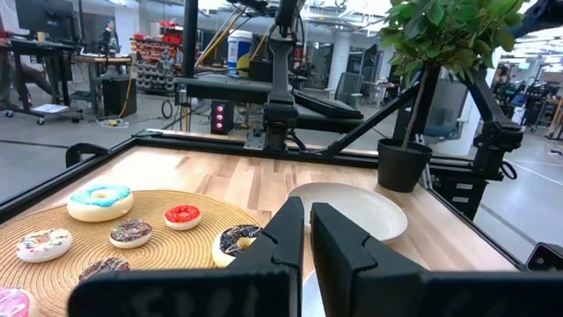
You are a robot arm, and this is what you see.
what's the forward distance to the red donut near (182, 217) from the fingertips along the tool axis
Give it in mm. Roughly is fine. Digits only.
Answer: 281
Is the pale donut near (98, 203) still farther away than 200 mm along the line the tool tip is pointing? (yes/no)
Answer: Yes
what is distance of the dark chocolate donut near (243, 230) to the camera
Give it in mm. Roughly is fine. Digits only.
Answer: 376
Left or right: where is the dark chocolate donut near (243, 230) relative to the jaws?
Answer: left
How far is the red donut near (182, 217) displaced sideways from the gripper fingers in mm? Roughly is fine.
Answer: left by 166
